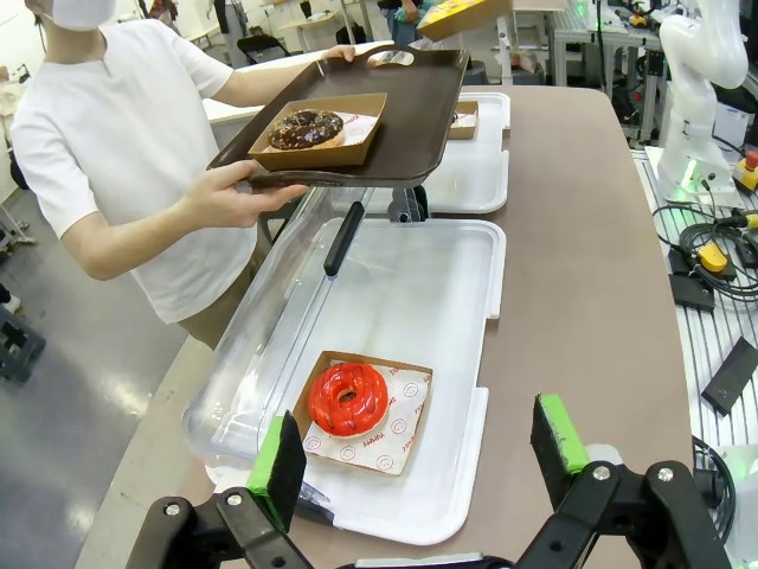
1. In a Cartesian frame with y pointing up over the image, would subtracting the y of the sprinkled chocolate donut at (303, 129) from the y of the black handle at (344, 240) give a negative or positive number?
Negative.
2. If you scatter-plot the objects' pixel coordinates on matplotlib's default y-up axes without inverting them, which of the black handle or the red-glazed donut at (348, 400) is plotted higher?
The red-glazed donut.
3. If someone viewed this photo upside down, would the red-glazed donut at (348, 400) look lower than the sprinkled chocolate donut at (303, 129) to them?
No.
